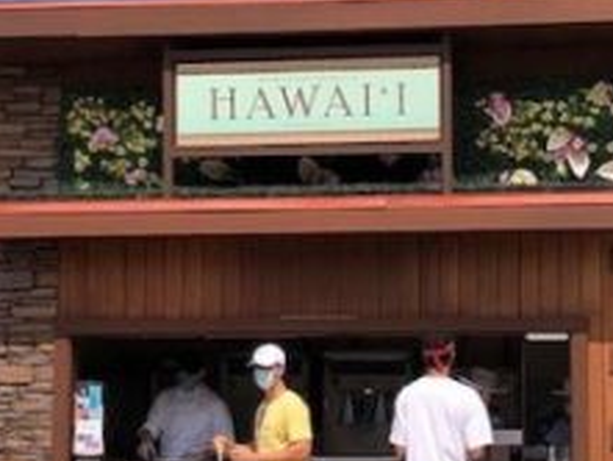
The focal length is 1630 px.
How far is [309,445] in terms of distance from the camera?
30.6 feet

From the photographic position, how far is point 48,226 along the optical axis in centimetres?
1010

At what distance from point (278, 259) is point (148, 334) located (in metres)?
0.98

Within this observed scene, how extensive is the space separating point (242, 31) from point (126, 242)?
153cm

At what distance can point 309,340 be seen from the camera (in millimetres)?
10726

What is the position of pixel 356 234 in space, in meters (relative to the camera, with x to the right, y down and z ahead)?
(0.31, 0.03, 10.16)

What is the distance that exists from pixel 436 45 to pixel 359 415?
8.26 ft

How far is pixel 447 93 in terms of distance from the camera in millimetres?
10249

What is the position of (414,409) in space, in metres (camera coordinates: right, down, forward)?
(0.61, 1.01, 9.12)

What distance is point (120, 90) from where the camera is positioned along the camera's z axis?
1082cm

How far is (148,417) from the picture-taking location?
10980 millimetres

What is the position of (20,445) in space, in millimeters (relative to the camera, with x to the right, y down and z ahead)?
(-1848, 1390, 10460)

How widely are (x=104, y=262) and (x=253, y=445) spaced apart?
1.57m

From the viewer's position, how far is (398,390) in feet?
35.7

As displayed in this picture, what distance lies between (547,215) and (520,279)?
60 cm

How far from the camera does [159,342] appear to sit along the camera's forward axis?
11.1 m

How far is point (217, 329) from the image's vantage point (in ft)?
34.1

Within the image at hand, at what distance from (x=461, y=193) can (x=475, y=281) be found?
0.56 m
